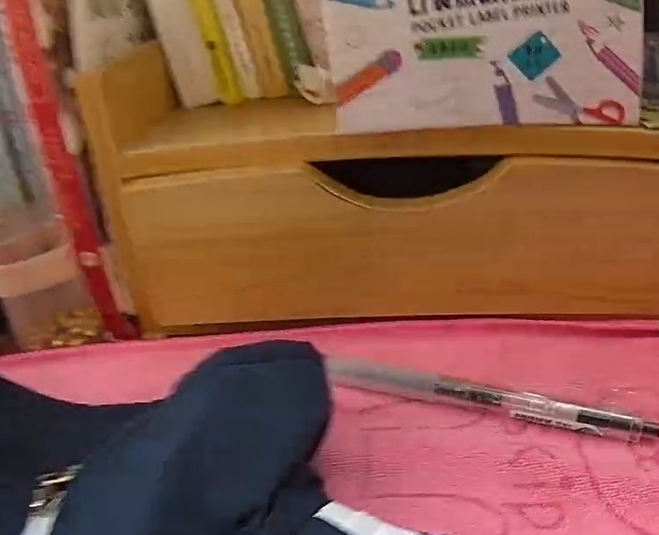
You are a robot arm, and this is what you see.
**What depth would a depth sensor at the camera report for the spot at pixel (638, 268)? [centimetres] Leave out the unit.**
25.3

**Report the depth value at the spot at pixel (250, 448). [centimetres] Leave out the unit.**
17.9

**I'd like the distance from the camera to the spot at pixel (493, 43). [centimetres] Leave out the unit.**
22.4

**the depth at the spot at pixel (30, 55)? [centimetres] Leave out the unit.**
24.7

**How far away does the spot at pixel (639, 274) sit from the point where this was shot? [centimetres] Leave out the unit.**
25.5

